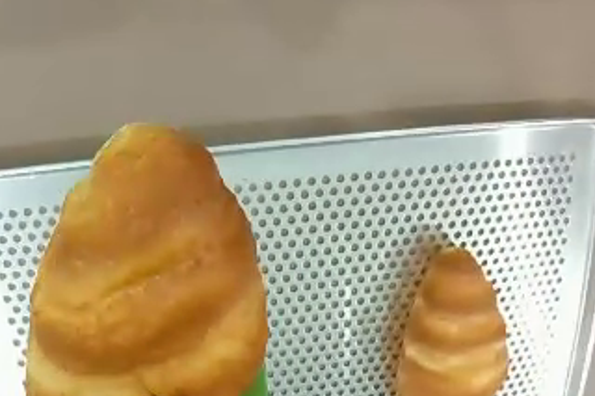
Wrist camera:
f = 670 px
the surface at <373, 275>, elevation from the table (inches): 0.0
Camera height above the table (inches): 13.5
